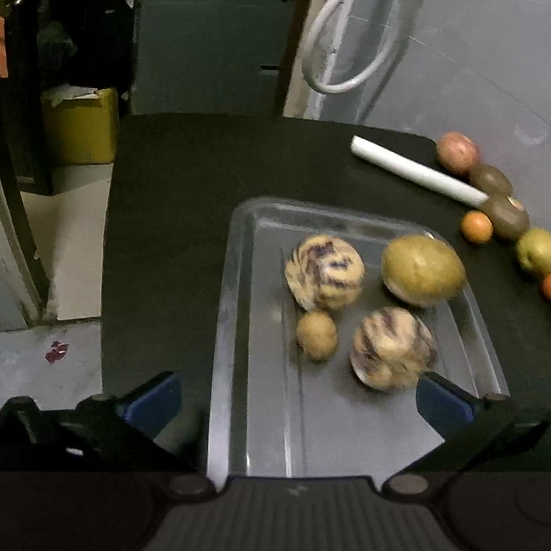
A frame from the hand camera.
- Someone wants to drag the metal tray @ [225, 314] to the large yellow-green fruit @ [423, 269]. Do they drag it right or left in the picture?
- Right.
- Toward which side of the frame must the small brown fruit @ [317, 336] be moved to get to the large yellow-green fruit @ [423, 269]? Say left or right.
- Right.
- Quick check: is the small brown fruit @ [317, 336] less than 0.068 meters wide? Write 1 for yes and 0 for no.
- 1
